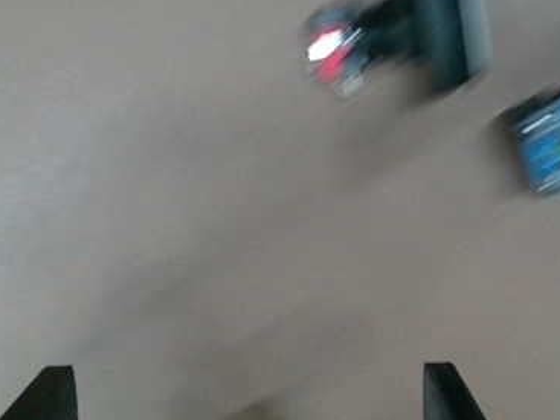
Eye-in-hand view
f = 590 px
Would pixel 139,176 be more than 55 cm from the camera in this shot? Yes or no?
No
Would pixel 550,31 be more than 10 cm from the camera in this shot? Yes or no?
Yes
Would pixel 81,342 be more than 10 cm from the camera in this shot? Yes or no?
Yes
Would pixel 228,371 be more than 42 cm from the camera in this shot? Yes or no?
No
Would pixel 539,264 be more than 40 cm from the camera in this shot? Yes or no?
No
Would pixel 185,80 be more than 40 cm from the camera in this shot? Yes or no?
No
